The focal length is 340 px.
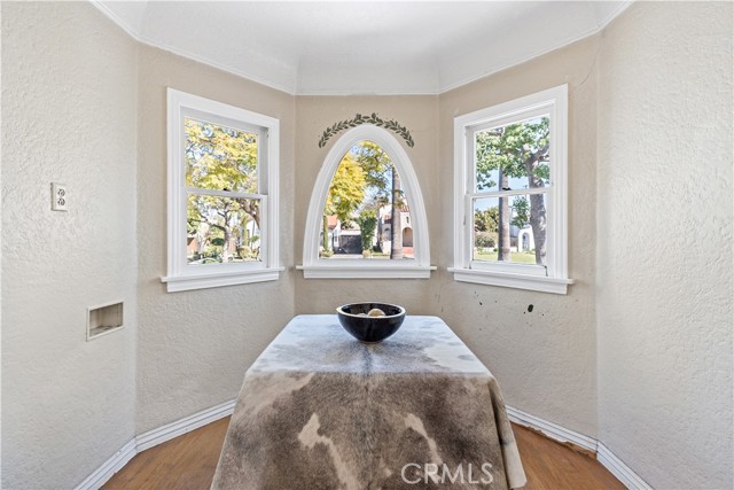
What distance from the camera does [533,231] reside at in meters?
2.27

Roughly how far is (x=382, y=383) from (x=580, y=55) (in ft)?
6.98

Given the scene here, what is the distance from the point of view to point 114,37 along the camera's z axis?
70.3 inches

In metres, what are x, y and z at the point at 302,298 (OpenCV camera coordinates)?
(-0.52, 0.43, 2.72)

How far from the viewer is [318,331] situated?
5.56ft

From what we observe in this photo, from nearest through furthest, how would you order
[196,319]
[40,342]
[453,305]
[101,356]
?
[40,342] < [101,356] < [196,319] < [453,305]

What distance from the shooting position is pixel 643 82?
162cm

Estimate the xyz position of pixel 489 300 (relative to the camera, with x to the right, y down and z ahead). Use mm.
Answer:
(864, 390, 2400)

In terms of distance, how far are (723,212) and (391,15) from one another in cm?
198

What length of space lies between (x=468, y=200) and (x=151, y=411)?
250 cm

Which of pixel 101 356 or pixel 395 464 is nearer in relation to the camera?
pixel 395 464

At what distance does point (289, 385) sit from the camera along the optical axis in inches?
47.5

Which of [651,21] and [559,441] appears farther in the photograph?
[559,441]

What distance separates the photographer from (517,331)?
88.7 inches

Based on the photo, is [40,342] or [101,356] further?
[101,356]

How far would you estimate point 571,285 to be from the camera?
202 cm

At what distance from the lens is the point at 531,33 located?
2.12 metres

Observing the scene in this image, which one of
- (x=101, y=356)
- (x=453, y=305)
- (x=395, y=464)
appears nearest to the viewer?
(x=395, y=464)

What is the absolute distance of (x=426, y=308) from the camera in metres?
2.73

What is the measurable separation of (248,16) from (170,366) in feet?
7.28

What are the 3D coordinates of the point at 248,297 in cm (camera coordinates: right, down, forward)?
(-86, 38, 245)

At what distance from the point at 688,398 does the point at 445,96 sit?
7.50 feet

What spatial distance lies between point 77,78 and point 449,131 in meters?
2.24
